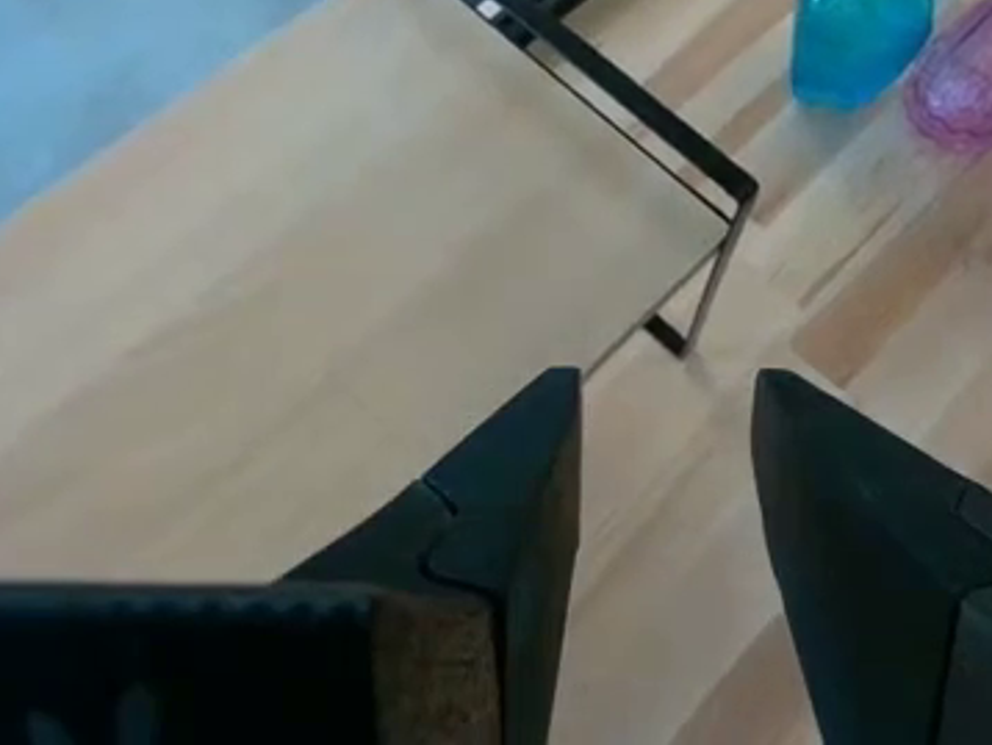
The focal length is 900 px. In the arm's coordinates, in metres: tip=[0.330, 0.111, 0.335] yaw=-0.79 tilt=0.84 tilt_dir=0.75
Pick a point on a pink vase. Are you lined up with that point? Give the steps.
Pink vase: pixel (976, 70)
Going straight down, the gripper lands at: (596, 650)
Gap right in the image ≈ 0.206 m
Gap up in the image ≈ 0.290 m
Image right, in the arm's axes = (cos(yaw), sin(yaw)) = (cos(-0.79), sin(-0.79)) = (0.704, -0.710)
Image up, in the arm's axes = (-sin(yaw), cos(yaw)) = (0.710, 0.704)
Move = gap right × image right + gap up × image up = 0.206 × (0.704, -0.710) + 0.290 × (0.710, 0.704) = (0.351, 0.058) m
Target = tip + move = (0.330, 0.111) + (0.351, 0.058) = (0.681, 0.169) m
Distance to move = √(0.351² + 0.058²) = 0.356 m
Lined up (within 0.02 m)? 0.356 ≥ 0.02, so no
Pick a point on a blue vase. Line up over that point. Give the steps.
Blue vase: pixel (860, 34)
Going straight down, the gripper lands at: (596, 650)
Gap right in the image ≈ 0.135 m
Gap up in the image ≈ 0.294 m
Image right, in the arm's axes = (cos(yaw), sin(yaw)) = (cos(-0.79), sin(-0.79)) = (0.704, -0.710)
Image up, in the arm's axes = (-sin(yaw), cos(yaw)) = (0.710, 0.704)
Move = gap right × image right + gap up × image up = 0.135 × (0.704, -0.710) + 0.294 × (0.710, 0.704) = (0.304, 0.111) m
Target = tip + move = (0.330, 0.111) + (0.304, 0.111) = (0.634, 0.222) m
Distance to move = √(0.304² + 0.111²) = 0.324 m
Already lined up (within 0.02 m)? 0.324 ≥ 0.02, so no
